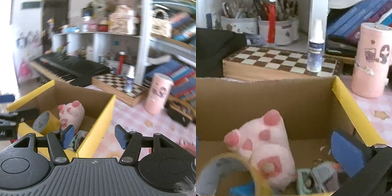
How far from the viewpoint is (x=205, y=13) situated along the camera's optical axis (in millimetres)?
807

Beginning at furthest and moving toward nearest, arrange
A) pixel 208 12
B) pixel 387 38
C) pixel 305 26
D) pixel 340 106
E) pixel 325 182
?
1. pixel 305 26
2. pixel 208 12
3. pixel 387 38
4. pixel 340 106
5. pixel 325 182

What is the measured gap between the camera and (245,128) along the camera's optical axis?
328 millimetres

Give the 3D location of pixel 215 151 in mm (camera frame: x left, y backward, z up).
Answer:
(121, -372, -87)

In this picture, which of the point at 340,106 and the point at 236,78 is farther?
the point at 236,78

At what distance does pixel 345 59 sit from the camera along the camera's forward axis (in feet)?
2.229

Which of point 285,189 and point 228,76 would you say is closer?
point 285,189

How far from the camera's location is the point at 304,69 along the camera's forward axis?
1.885 feet

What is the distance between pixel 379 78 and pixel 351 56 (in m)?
0.158

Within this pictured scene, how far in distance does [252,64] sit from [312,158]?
0.298 meters

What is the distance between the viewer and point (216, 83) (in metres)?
0.344

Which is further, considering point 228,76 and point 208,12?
point 208,12

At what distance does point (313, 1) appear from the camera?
609mm

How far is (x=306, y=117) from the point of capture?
0.393m

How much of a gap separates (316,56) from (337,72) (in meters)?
0.067

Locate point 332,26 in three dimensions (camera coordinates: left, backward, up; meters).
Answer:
(-0.117, -0.711, 0.210)

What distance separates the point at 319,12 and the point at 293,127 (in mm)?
355

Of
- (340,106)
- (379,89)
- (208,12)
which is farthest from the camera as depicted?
(208,12)

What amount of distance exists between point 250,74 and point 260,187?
1.254 ft

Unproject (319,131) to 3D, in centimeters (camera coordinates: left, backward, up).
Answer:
(-4.2, -41.4, -5.7)

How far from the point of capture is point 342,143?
0.441 feet

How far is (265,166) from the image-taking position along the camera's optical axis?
0.288 meters

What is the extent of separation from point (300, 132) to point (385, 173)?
0.332 metres
